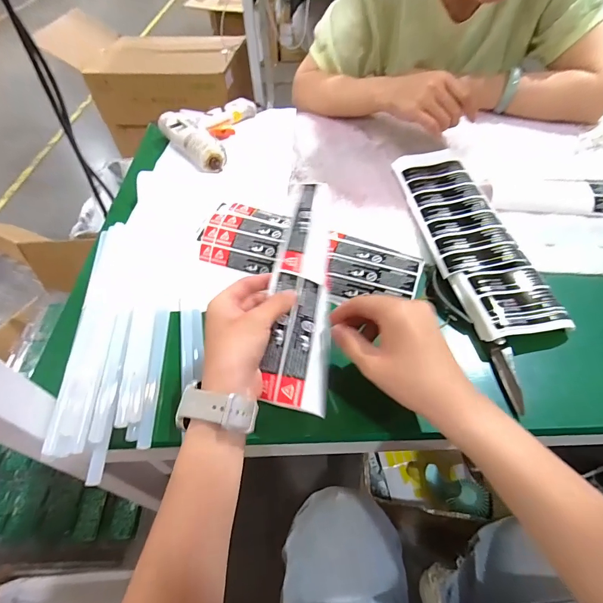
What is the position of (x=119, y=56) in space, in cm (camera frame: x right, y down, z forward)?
(-78.8, -106.2, 159.2)

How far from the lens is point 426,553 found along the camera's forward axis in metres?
0.873

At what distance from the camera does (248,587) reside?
104.2 cm

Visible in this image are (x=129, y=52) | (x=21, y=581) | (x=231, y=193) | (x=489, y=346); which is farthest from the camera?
(x=129, y=52)

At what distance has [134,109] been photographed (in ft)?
5.636

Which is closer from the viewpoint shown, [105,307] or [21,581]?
[105,307]

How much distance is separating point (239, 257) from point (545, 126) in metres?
0.546

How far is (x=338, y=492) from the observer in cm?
47.7

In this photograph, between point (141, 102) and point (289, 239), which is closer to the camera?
point (289, 239)

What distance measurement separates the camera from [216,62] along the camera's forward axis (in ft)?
5.589

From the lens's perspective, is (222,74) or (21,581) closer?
(21,581)

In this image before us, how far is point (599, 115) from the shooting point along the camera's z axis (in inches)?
23.07

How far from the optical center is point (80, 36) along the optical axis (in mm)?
1864

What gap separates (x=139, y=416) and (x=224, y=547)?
133 mm

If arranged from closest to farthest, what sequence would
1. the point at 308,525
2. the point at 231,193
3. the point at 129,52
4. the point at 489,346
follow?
the point at 489,346, the point at 308,525, the point at 231,193, the point at 129,52

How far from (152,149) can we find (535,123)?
638 millimetres

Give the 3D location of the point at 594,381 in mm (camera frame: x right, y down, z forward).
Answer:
(406, 111, 509)

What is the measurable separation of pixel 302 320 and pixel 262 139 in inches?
15.68

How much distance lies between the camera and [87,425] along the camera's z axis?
0.324 meters

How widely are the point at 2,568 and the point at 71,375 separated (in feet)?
2.123

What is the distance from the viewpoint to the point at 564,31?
0.562 metres

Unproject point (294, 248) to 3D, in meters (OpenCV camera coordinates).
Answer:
(-0.007, -0.053, 0.366)

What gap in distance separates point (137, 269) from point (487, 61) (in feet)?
2.248
